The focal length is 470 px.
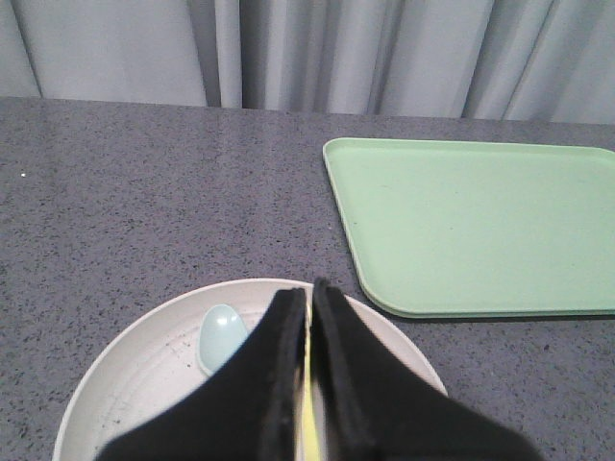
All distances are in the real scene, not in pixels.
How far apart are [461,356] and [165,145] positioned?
1.194ft

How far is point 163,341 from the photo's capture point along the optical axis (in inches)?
11.44

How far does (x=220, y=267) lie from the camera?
1.198ft

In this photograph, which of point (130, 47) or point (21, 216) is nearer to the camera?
point (21, 216)

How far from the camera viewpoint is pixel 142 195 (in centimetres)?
43.2

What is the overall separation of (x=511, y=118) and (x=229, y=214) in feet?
1.521

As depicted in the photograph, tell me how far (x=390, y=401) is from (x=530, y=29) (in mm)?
656

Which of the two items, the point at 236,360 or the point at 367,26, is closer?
the point at 236,360

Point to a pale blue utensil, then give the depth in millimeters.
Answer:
(222, 331), 295 millimeters

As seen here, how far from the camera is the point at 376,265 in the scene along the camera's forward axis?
381 mm

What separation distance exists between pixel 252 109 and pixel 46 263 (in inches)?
13.38

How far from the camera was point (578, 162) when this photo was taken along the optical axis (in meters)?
0.570

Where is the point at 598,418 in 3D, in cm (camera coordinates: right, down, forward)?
(17.7, 12.8, 28.9)

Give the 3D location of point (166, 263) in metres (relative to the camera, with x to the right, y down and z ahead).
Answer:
(-0.109, 0.042, 0.363)

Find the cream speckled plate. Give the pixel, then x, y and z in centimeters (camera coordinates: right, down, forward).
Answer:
[126,369], at (-10.3, 9.1, 26.9)

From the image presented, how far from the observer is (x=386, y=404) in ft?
0.221

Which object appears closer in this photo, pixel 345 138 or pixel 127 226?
pixel 127 226

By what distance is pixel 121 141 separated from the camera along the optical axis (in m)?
0.508

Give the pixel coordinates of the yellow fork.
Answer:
(309, 426)

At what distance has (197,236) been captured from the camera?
39.2cm
